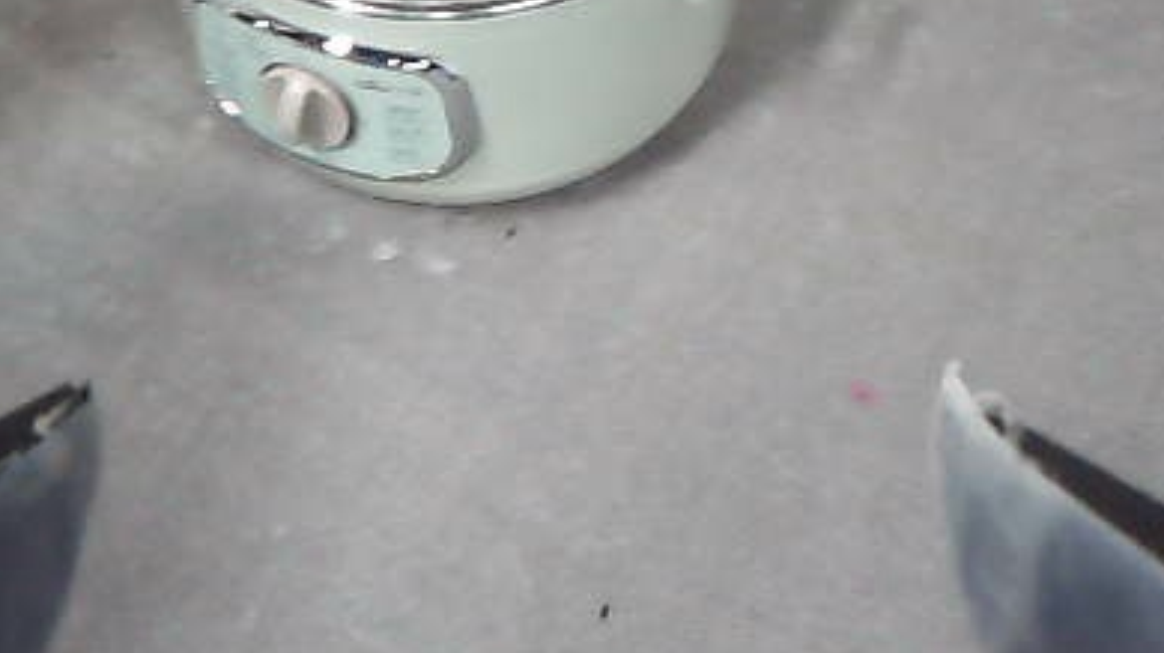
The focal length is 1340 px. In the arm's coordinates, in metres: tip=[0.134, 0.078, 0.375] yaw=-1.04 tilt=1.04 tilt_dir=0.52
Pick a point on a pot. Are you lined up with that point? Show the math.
Pot: at (505, 73)
Going straight down, the gripper lands: below the image
Offset right in the image ~ -0.009 m
Offset up in the image ~ 0.278 m
Image right, in the arm's axes = (cos(yaw), sin(yaw)) = (cos(-1.04), sin(-1.04)) = (0.506, -0.862)
Image up, in the arm's axes = (-sin(yaw), cos(yaw)) = (0.862, 0.506)
Move = offset right * image right + offset up * image up = -0.009 * (0.506, -0.862) + 0.278 * (0.862, 0.506) = (0.235, 0.148) m
Goal = tip + move = (0.134, 0.078) + (0.235, 0.148) = (0.369, 0.226) m
Distance to move = sqrt(0.235**2 + 0.148**2) = 0.278 m
Lined up (within 0.02 m)? 0.278 >= 0.02, so no
